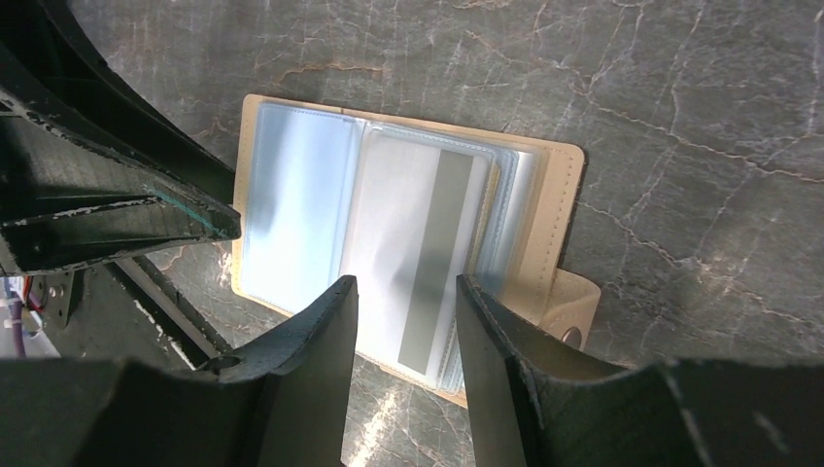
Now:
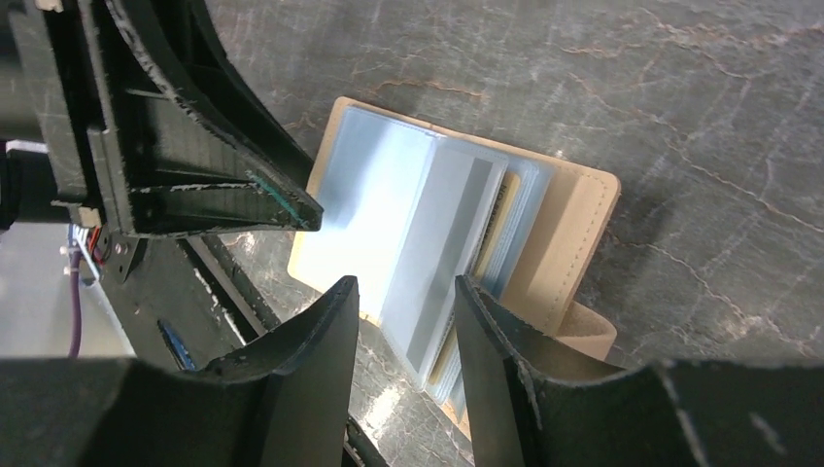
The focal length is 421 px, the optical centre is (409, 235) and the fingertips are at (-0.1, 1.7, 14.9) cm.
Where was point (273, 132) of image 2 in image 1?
[175, 141]
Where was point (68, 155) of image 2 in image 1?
out of view
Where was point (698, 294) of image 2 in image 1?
[625, 244]
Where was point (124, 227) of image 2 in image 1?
[6, 267]
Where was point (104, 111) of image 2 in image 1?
out of view
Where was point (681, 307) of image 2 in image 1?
[611, 261]
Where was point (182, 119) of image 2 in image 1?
[48, 137]
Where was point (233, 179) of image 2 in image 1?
[128, 196]
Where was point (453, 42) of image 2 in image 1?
[347, 17]
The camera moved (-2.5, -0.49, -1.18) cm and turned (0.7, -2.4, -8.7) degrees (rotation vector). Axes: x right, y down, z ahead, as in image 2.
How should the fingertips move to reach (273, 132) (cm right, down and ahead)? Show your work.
Same point in image 1: (175, 141)
Lens distortion: small
With the camera's turn undone = (175, 141) rotated by (-0.7, 2.4, 8.7) degrees = (214, 116)
Shift in x = 214 − 273 = -59 px
Pixels from centre = 214 − 409 = -195 px
Depth = (focal length × move right − pixels from centre × move ahead) ÷ shift = (421 × (-2.5) − (-195) × (-1.18)) ÷ (-59) = (-1052.5 − 230.1) ÷ (-59) = -1282.6 ÷ (-59) = 21.7 cm
Right of the camera = (x − centre x) × depth ÷ focal length = (273 − 409) × 21.7 ÷ 421 = -7.0 cm
Down from the camera = (y − centre y) × depth ÷ focal length = (132 − 235) × 21.7 ÷ 421 = -5.3 cm
From the fingertips = (right, down, depth) − fingertips = (-7.0, -5.3, 21.7) − (-0.1, 1.7, 14.9) = (-6.9, -7.0, 6.8) cm
Between the fingers? no
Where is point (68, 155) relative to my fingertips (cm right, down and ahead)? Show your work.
Same point in image 1: out of view, so can't triangulate
Depth by eye ≈ 15.6 cm
Right of the camera ≈ -12.8 cm
Down from the camera ≈ -3.0 cm
From the fingertips = (right, down, depth) − fingertips = (-12.8, -3.0, 15.6) − (-0.1, 1.7, 14.9) = (-12.7, -4.7, 0.7) cm
Between the fingers? no
